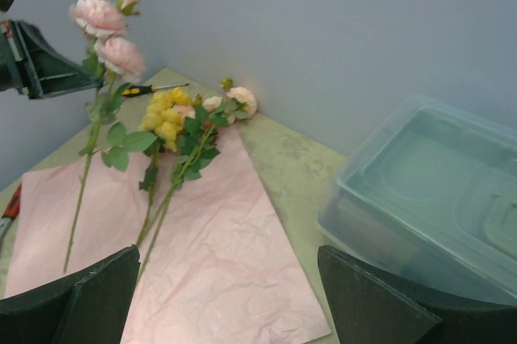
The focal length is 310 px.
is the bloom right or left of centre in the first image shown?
Left.

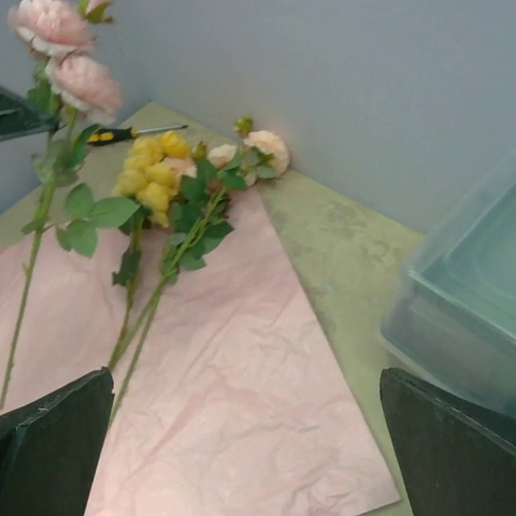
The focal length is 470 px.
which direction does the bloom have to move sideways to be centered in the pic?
Right.

